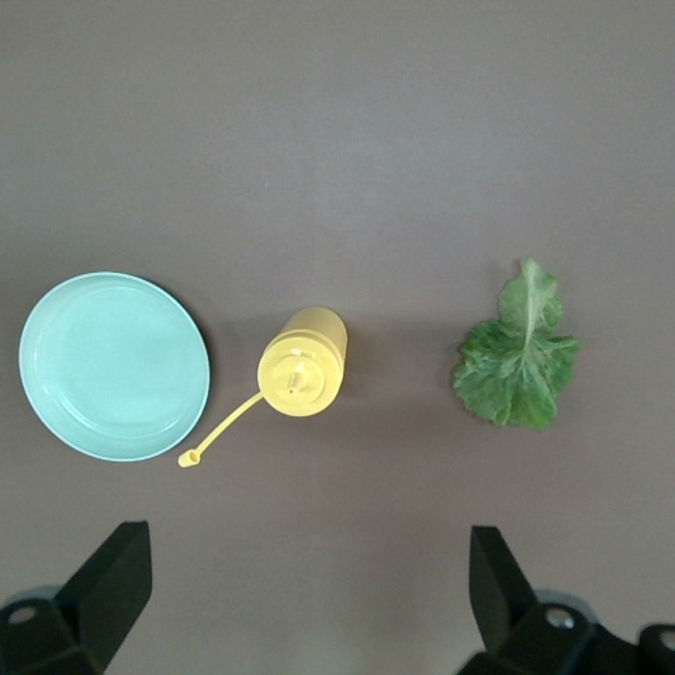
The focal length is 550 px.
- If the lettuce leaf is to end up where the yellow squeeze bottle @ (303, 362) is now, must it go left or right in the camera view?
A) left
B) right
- A
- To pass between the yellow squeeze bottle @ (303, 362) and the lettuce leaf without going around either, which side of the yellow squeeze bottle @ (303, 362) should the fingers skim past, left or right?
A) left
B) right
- B
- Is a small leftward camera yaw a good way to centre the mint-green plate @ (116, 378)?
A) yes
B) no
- A
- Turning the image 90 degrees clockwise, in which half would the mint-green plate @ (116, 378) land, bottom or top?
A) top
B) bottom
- A
